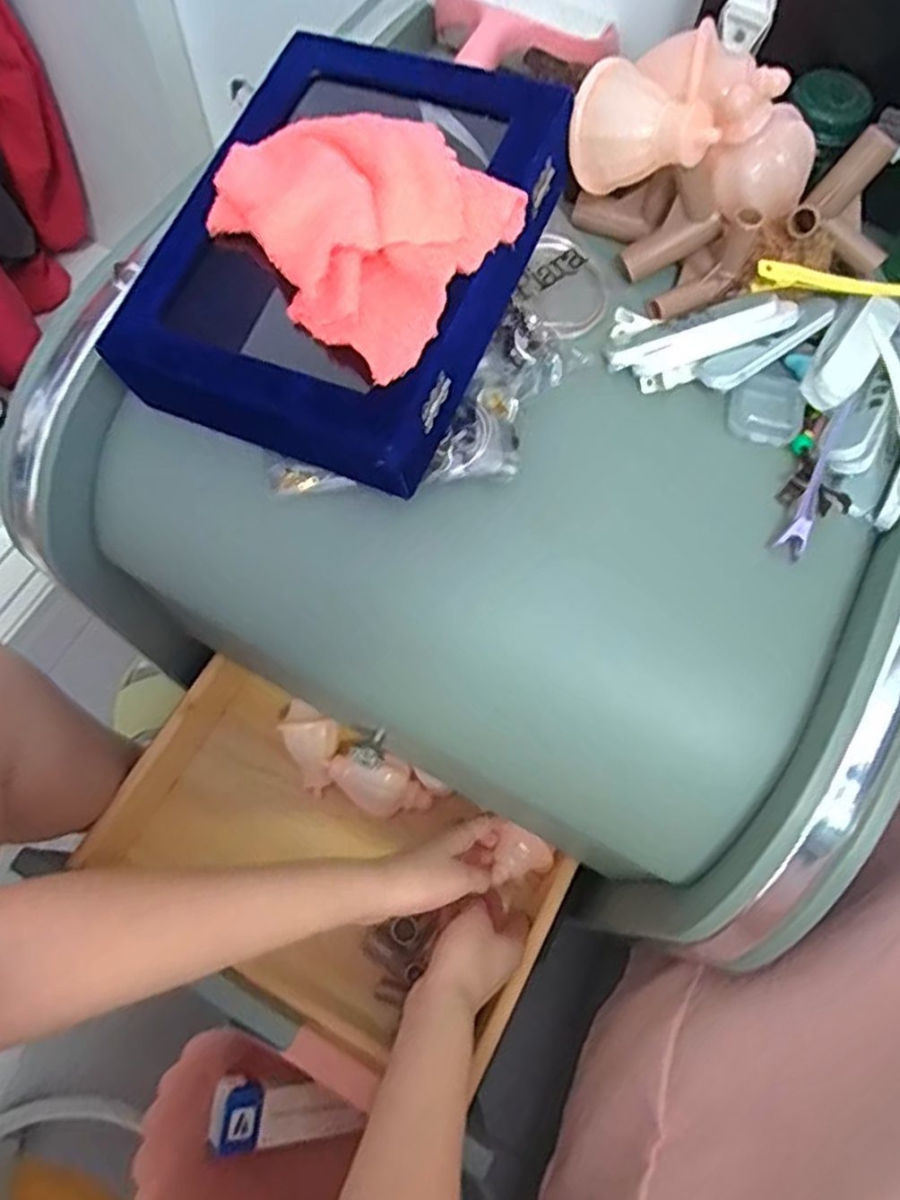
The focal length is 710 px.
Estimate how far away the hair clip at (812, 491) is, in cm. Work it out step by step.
Edge pixels: (856, 396), (787, 552)
Actual span ≈ 8.1 cm
Span in pixels = √((856 − 787)² + (552 − 396)²) = 171 px
Distance = focal length × actual span ÷ span in pixels = 710 × 8.1 ÷ 171 = 33.6 cm
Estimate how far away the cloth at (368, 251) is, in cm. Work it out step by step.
Edge pixels: (232, 145), (442, 315)
Actual span ≈ 11.8 cm
Span in pixels = √((442 − 232)² + (315 − 145)²) = 270 px
Distance = focal length × actual span ÷ span in pixels = 710 × 11.8 ÷ 270 = 31.0 cm
